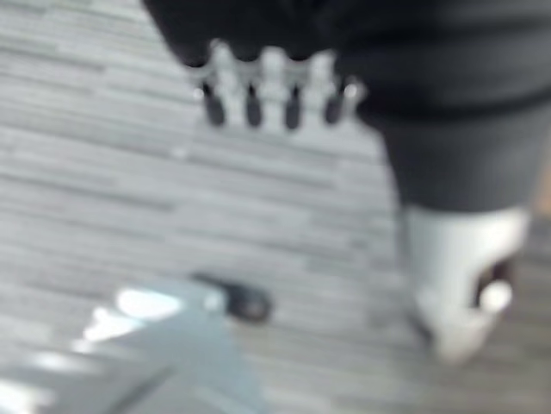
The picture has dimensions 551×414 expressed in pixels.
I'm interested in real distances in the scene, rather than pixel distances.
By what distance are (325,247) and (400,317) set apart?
0.230 metres

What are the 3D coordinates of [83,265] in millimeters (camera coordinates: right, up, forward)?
(-411, -86, 556)

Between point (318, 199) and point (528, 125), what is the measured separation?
493mm

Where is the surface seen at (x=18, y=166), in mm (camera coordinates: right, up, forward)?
(-544, 119, 549)

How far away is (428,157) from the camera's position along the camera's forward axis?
0.282ft

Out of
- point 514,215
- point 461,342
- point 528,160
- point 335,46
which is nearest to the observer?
point 335,46

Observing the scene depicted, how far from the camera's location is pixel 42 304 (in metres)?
0.557

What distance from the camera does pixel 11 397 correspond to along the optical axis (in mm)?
76

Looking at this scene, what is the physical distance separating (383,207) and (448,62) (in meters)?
0.533

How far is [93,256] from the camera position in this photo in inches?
21.83

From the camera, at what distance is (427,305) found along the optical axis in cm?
17.8

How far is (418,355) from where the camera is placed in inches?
23.36

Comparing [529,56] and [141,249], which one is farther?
[141,249]

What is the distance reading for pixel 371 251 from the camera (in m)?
0.572

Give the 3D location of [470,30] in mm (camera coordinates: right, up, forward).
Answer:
(47, 48, 66)

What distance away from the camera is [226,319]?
0.558 m

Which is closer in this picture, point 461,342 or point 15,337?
point 461,342

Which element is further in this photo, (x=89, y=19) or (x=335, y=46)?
(x=89, y=19)

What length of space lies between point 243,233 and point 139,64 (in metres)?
0.456

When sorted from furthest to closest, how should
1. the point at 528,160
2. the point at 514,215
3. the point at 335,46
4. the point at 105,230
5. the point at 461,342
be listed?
the point at 105,230 → the point at 461,342 → the point at 514,215 → the point at 528,160 → the point at 335,46

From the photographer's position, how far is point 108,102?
0.587m

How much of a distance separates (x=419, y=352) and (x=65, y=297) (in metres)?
0.765

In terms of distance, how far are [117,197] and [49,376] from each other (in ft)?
1.802
